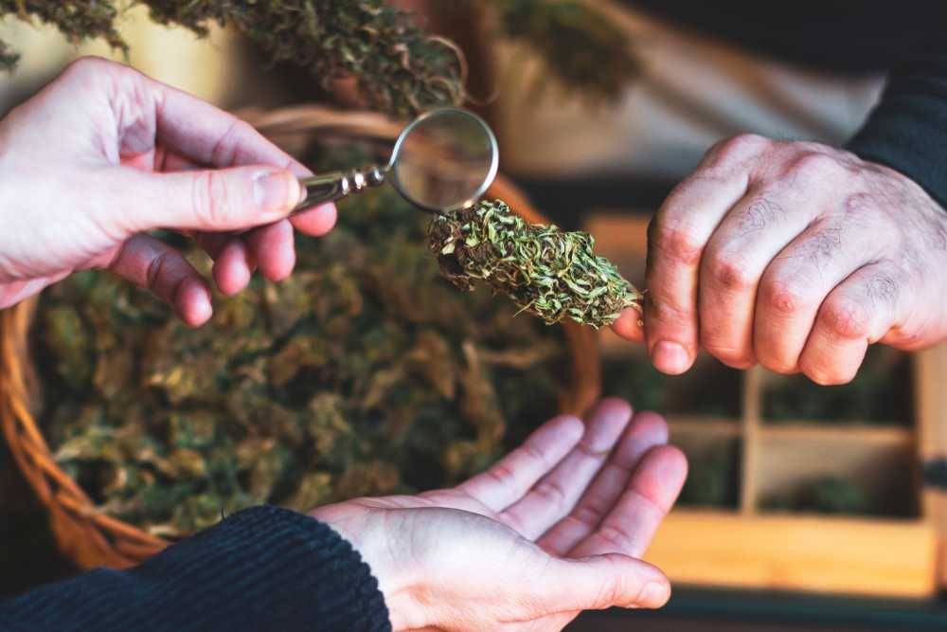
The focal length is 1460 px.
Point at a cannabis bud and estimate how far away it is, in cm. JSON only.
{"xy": [530, 264], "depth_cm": 58.5}
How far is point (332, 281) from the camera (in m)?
0.77
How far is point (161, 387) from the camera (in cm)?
73.8
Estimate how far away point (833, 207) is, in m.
0.61
